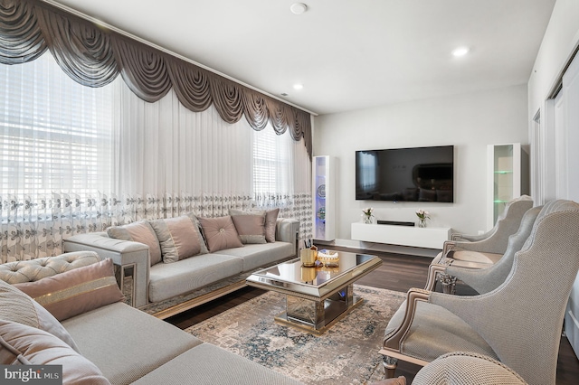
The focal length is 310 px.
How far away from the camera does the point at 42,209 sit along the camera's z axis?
8.21 feet

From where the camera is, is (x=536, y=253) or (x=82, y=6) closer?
(x=536, y=253)

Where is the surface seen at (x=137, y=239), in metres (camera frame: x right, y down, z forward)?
(-1.32, 0.40, 2.68)

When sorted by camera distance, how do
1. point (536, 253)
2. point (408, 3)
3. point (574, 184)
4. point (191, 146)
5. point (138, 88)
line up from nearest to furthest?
point (536, 253), point (574, 184), point (408, 3), point (138, 88), point (191, 146)

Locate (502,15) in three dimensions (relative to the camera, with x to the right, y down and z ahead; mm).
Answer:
(1871, -1553, 2713)

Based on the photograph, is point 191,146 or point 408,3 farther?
point 191,146

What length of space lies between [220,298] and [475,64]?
4.06 metres

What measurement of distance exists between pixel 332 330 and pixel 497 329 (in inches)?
54.6

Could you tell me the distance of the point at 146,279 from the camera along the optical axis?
229 centimetres

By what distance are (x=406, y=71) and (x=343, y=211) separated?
114 inches

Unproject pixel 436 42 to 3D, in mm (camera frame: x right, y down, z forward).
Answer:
(1522, -1560, 3199)

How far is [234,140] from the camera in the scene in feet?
14.4

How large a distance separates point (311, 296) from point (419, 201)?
3.75m

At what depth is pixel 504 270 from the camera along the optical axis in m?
1.70

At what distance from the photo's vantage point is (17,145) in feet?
7.76

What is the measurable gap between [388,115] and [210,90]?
10.5 ft

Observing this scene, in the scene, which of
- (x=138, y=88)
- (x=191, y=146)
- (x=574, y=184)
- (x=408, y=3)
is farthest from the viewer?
(x=191, y=146)

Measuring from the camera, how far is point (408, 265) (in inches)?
182

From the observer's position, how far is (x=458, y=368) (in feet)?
1.56

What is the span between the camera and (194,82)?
373cm

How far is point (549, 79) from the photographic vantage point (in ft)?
9.18

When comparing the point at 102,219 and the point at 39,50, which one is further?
the point at 102,219

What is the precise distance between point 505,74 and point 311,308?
4012 mm
